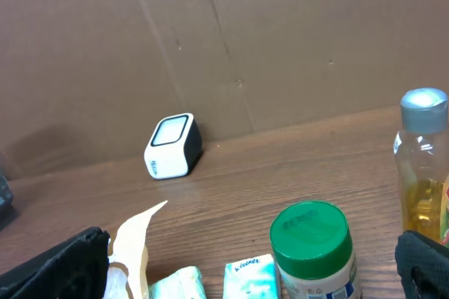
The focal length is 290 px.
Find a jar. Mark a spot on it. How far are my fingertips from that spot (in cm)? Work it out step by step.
Where the fingertips would meet: pixel (258, 244), depth ≈ 9.5 cm
Jar: pixel (310, 233), depth ≈ 23.1 cm
Forward = object depth − fingertip depth = 23.1 − 9.5 = 13.6 cm
Right of the fingertips ≈ 4.1 cm
Down from the fingertips ≈ 4.2 cm
Total distance = √(forward² + right² + down²) = √(13.6² + 4.1² + 4.2²) = 14.8 cm
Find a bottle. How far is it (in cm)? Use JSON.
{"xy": [426, 147], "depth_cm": 21.1}
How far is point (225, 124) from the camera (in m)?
0.663
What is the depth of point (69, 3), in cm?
59.5
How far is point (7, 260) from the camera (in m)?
0.471
